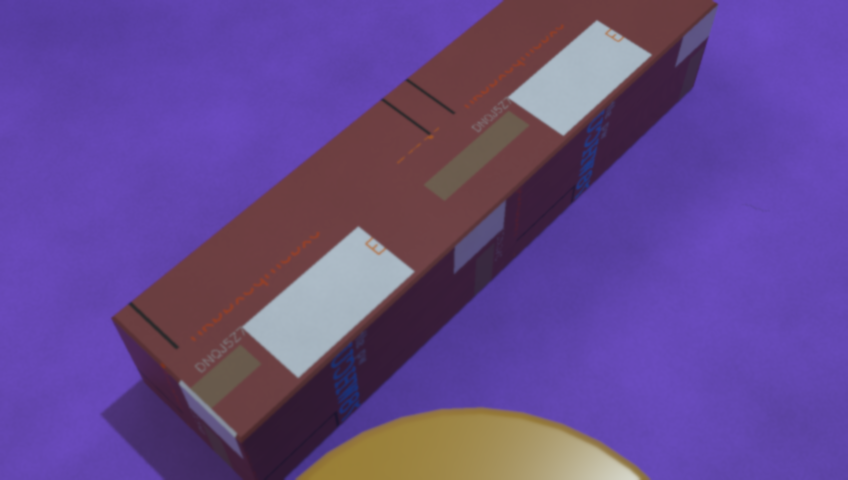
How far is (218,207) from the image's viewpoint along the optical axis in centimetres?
33.0

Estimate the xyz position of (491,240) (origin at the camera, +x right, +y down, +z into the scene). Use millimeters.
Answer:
(18, 0, 295)

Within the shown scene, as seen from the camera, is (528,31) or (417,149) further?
(528,31)

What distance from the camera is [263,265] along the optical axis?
0.273 m

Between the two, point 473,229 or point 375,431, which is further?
point 473,229

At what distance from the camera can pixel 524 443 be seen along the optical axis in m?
0.168

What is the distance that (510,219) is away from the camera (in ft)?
0.972

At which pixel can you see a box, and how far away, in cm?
(403, 221), 28.0 cm

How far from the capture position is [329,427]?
28.6 centimetres

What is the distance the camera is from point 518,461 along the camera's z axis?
16.7 cm

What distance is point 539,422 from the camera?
171 mm

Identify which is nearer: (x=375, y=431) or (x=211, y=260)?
(x=375, y=431)

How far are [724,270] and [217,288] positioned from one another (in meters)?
0.146

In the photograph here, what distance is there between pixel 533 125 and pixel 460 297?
0.052 m

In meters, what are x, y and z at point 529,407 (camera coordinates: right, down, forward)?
(0.029, 0.045, 0.293)

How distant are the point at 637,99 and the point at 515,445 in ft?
0.568

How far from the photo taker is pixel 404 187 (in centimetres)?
28.6

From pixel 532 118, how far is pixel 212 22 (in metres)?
0.132
